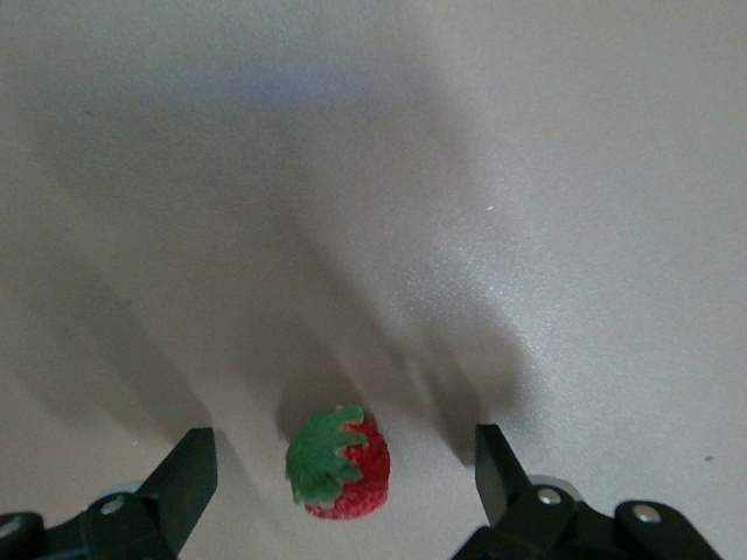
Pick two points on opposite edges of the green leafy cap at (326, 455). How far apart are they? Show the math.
Physical size ≈ 2.7 cm
Edges: (326, 410), (326, 506)
Size in pixels = 506 − 410 = 96 px
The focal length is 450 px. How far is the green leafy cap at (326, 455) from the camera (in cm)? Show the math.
Distance from the camera = focal length × physical size ÷ size in pixels = 450 × 2.7 ÷ 96 = 12.7 cm
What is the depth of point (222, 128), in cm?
12.7
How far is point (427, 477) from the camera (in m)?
0.148
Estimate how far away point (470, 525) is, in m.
0.151
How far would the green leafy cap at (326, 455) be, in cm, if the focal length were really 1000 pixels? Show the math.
Distance from the camera = focal length × physical size ÷ size in pixels = 1000 × 2.7 ÷ 96 = 28.1 cm
